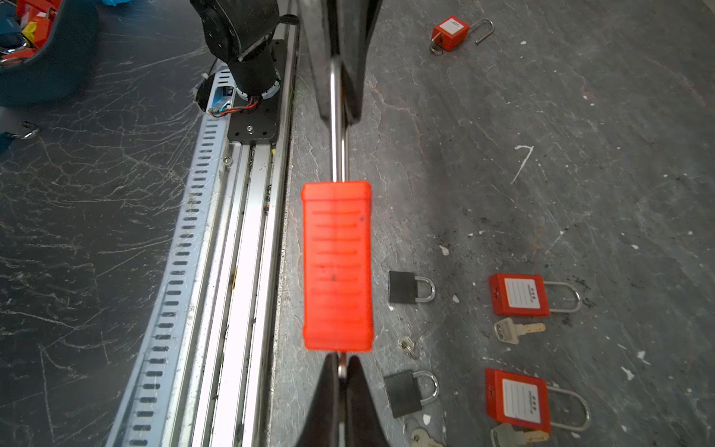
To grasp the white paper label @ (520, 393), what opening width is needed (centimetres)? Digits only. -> 3.1
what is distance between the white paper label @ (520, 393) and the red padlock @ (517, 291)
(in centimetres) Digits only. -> 8.7
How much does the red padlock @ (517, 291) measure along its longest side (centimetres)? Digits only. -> 10.0
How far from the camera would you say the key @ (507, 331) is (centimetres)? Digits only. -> 26.1
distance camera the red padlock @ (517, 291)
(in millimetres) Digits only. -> 258
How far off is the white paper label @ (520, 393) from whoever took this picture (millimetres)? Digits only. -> 226
